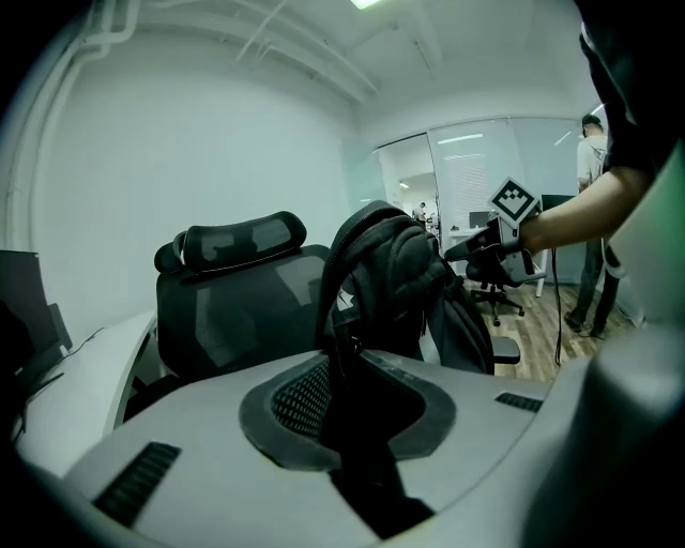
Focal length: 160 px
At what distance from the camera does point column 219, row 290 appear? 0.332 m
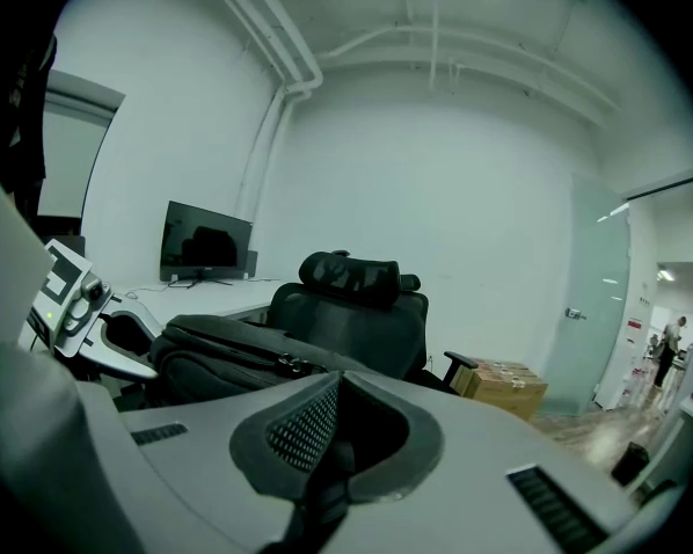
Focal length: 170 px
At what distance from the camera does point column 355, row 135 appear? 1.489 m
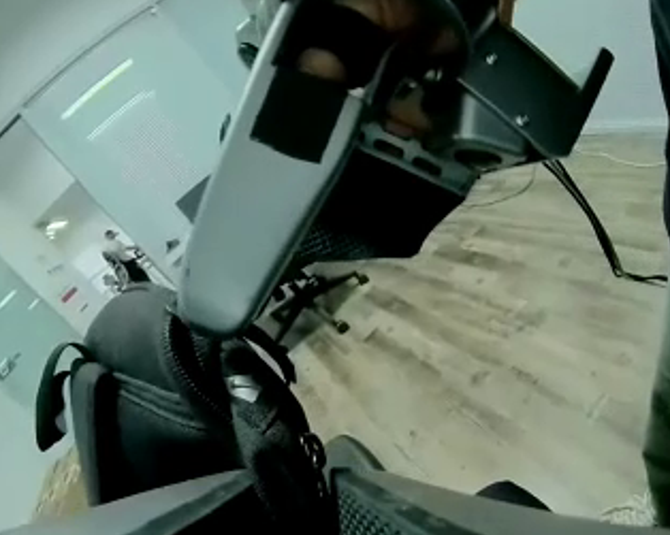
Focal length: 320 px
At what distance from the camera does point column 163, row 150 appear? 2.324 m
